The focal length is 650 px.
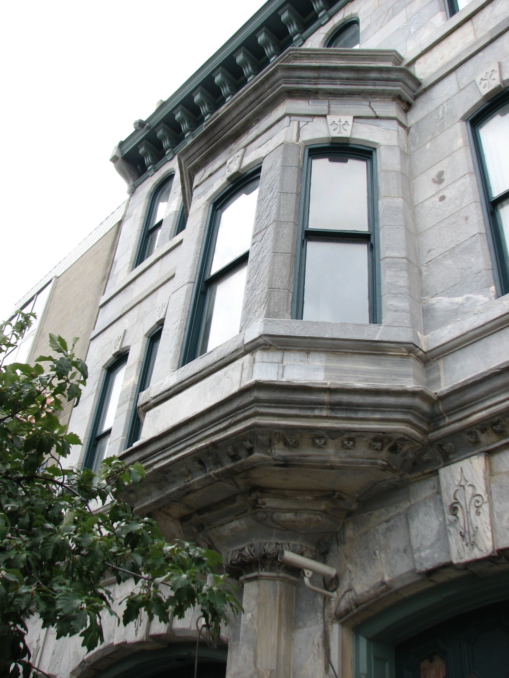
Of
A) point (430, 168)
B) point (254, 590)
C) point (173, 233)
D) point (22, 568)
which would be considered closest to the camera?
point (22, 568)

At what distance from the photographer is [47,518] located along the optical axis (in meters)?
5.11

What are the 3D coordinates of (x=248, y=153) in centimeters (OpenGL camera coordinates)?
(-7, 230, -805)

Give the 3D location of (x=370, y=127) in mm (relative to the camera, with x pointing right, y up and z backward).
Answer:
(1321, 2414, -7383)

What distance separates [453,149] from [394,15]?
3697 mm

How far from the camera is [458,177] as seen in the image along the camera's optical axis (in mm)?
6457

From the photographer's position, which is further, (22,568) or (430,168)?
(430,168)

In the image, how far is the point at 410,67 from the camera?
823 centimetres

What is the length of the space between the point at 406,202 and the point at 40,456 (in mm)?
4267

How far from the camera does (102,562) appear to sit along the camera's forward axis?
173 inches

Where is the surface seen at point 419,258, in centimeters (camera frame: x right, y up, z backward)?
(161, 78, -631)

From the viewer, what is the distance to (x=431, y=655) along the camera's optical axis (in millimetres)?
5023

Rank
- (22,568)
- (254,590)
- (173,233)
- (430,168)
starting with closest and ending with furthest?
1. (22,568)
2. (254,590)
3. (430,168)
4. (173,233)

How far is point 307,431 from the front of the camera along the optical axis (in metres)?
5.05

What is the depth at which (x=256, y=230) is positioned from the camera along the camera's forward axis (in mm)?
6863

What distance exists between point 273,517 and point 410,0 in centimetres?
758

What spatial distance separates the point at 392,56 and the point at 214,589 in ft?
22.3

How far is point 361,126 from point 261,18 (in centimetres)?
591

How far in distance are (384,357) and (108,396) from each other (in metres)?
6.73

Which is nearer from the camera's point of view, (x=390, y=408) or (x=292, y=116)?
(x=390, y=408)

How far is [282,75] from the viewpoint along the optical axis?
7.98 m

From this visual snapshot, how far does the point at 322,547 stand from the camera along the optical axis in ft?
18.1

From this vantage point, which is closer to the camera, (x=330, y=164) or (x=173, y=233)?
(x=330, y=164)
